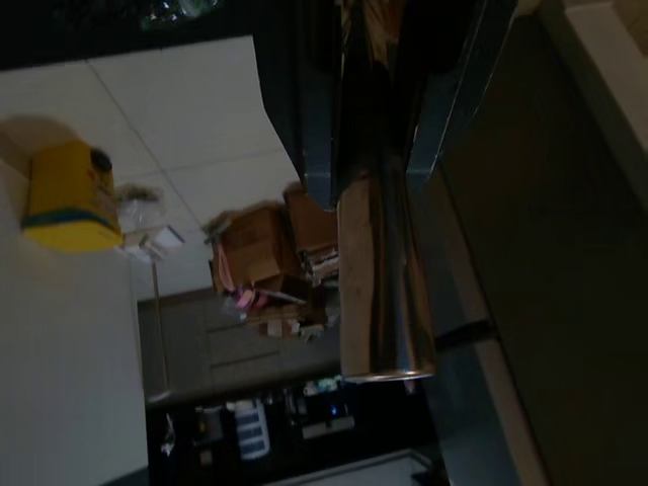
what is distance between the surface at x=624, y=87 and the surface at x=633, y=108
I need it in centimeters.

5.2

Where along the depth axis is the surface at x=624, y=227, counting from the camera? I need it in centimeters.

82.1

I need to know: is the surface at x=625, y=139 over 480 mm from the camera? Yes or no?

Yes

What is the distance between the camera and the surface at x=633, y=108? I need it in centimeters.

83.4

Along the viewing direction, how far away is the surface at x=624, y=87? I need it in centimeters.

84.6

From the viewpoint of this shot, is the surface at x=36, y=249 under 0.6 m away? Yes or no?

No

